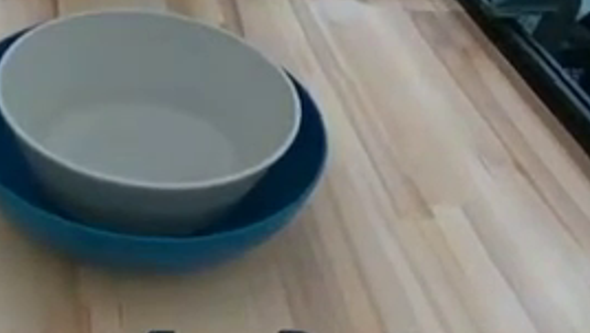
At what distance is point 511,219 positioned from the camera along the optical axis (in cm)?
50.2

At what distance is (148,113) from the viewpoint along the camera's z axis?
1.551 feet

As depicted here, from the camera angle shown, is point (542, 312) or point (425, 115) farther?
point (425, 115)

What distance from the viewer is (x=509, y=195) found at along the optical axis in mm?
522

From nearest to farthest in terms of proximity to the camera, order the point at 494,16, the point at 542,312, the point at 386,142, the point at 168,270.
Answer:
the point at 168,270 < the point at 542,312 < the point at 386,142 < the point at 494,16

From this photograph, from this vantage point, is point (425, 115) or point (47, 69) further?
point (425, 115)

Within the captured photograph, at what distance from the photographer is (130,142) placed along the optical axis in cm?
46.4

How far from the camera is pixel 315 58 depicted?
609mm

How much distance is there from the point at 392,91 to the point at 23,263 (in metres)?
0.337

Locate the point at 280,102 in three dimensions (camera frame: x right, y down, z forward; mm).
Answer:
(-10, -36, 427)

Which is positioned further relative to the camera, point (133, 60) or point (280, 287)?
point (133, 60)

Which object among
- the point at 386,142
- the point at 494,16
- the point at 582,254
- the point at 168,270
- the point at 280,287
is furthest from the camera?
the point at 494,16

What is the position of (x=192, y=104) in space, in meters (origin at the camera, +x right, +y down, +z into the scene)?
(-0.069, -0.040, 0.471)

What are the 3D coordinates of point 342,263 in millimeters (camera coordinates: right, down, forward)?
(26, 58, 428)

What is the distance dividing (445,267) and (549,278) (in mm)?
67

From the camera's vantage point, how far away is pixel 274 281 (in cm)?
40.2

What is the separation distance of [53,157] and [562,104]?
1.427 ft

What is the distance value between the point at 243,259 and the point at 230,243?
5.4cm

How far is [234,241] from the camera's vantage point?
0.358m

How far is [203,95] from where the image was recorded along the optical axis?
0.468 metres

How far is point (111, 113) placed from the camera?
1.525 feet

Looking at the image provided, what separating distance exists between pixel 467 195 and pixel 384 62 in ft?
0.537

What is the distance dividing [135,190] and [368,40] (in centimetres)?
36.3
